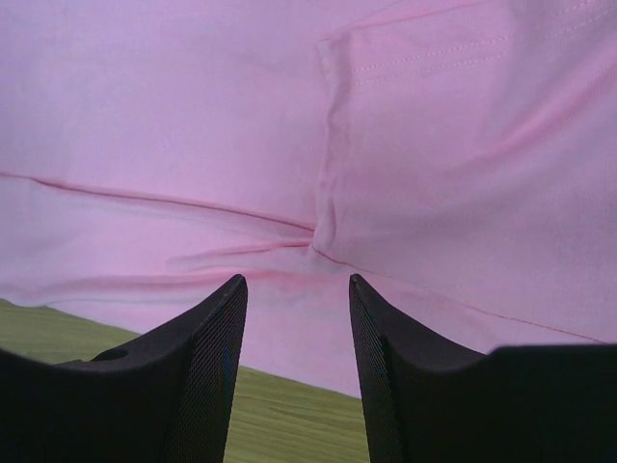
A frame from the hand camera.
Depth of the spot at pixel (429, 14) from the viewer? Roughly is fine.
Answer:
Along the camera's viewing axis, the spot at pixel (429, 14) is 6 inches out.
Which is further off, the spot at pixel (291, 364) or the spot at pixel (520, 218)?
Answer:
Of the pair the spot at pixel (291, 364) and the spot at pixel (520, 218), the one farther out is the spot at pixel (291, 364).
The spot at pixel (290, 445) is it farther from camera than the spot at pixel (299, 240)? Reply YES or NO.
Answer:
YES
How much distance separates the camera from the spot at pixel (479, 143)? Roughly is fine.
Answer:
The camera sees the spot at pixel (479, 143) at a depth of 7 inches.
